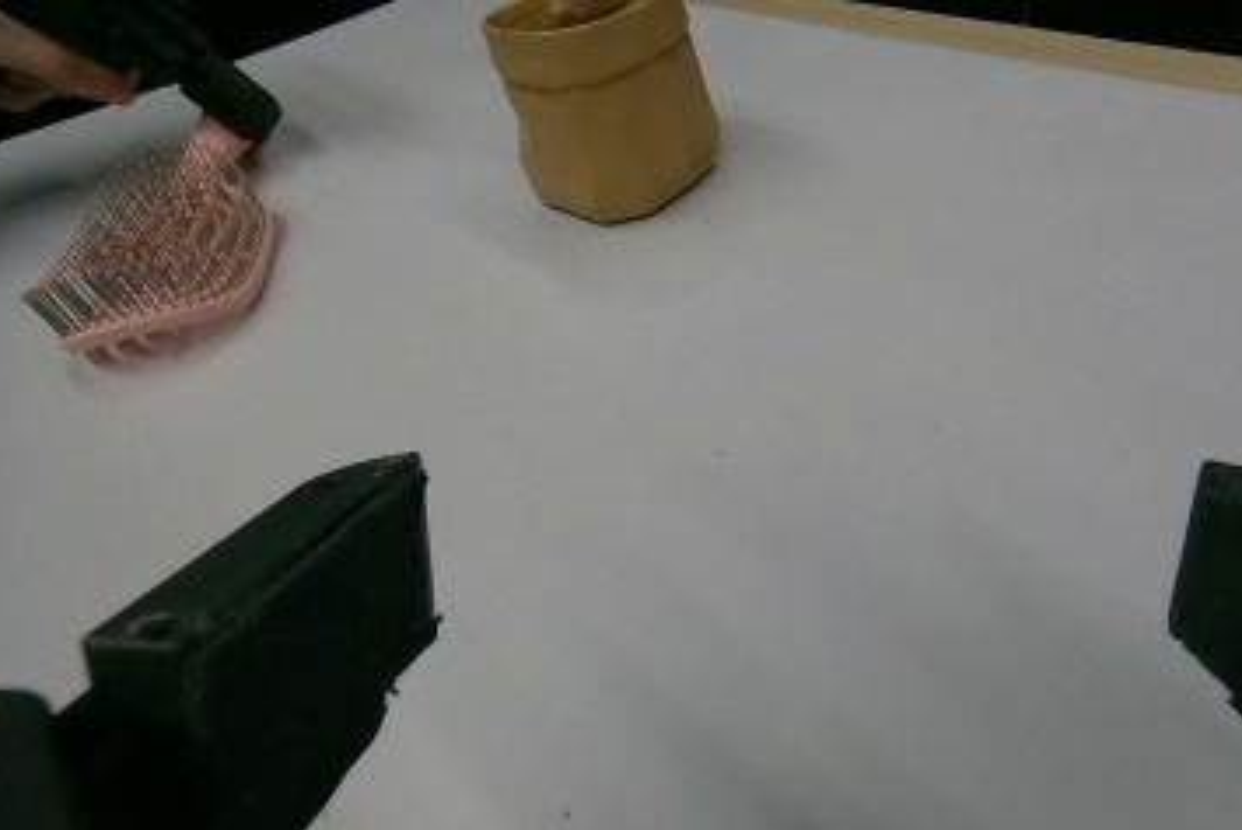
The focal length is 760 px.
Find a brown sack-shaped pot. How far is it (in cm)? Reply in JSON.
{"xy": [603, 78], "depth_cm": 27.3}
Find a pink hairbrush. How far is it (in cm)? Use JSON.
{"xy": [159, 271], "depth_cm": 30.9}
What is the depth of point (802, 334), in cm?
25.0
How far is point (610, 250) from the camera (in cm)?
30.2
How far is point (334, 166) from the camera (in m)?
0.397
